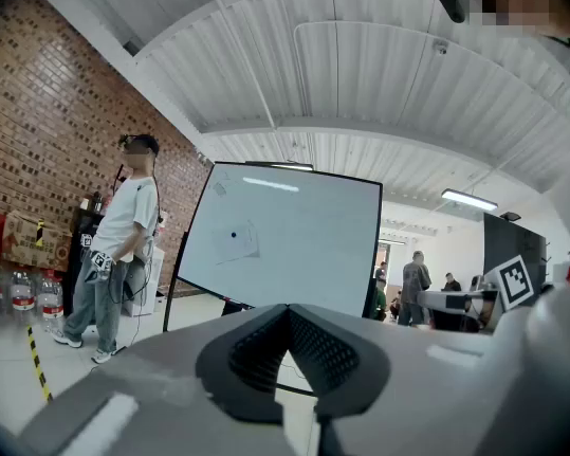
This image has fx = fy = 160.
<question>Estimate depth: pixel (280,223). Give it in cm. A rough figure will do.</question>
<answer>Roughly 89 centimeters</answer>
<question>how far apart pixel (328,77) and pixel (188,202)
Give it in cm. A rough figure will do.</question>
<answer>Roughly 241 centimeters</answer>
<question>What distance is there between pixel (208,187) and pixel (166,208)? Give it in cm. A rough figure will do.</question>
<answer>Roughly 135 centimeters</answer>
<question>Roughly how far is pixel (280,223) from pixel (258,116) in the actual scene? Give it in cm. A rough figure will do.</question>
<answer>Roughly 175 centimeters</answer>
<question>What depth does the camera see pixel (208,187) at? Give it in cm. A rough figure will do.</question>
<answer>Roughly 102 centimeters</answer>
